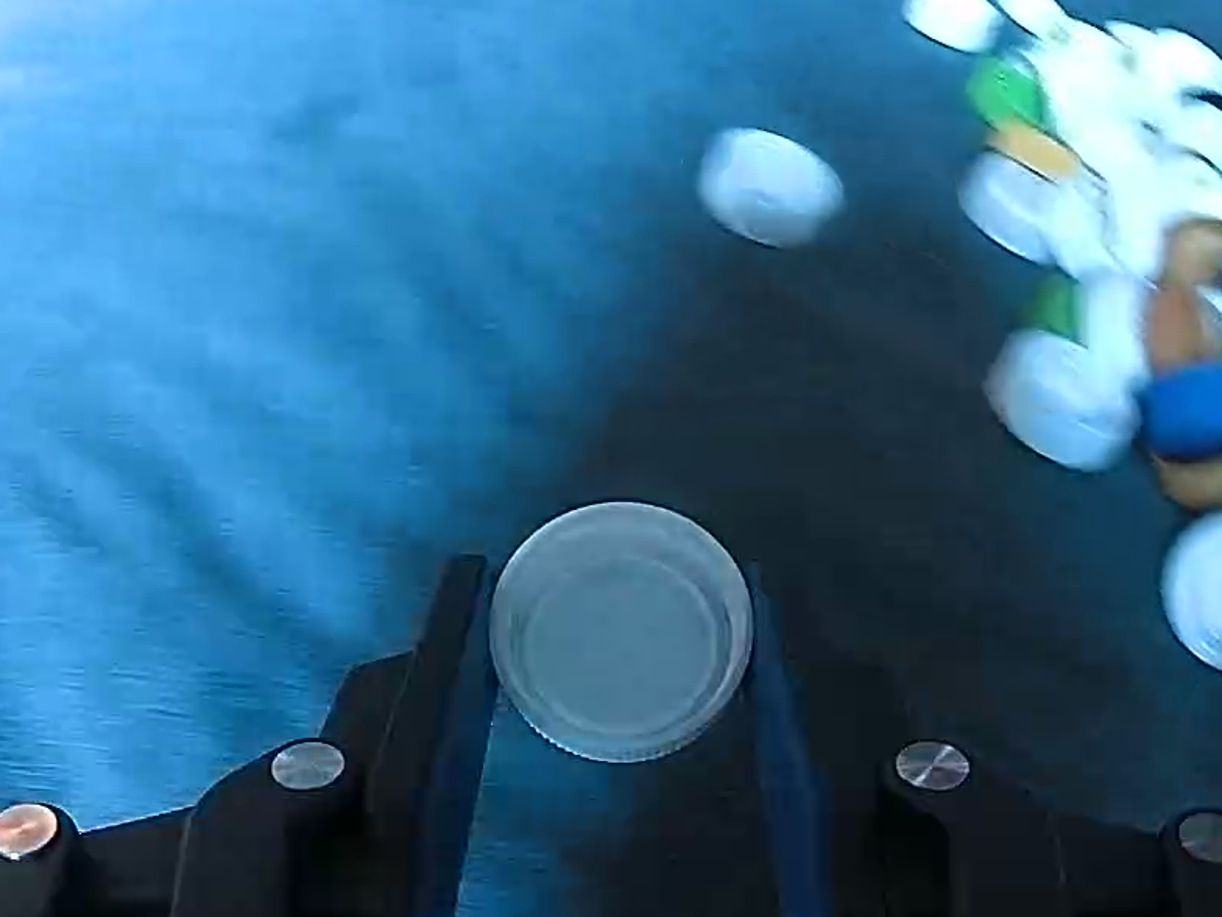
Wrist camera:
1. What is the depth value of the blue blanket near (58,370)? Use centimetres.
16.0 centimetres
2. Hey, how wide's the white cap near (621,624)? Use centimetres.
3.1 centimetres
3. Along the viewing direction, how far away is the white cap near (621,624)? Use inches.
4.4 inches
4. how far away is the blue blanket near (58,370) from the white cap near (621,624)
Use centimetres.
12.0 centimetres
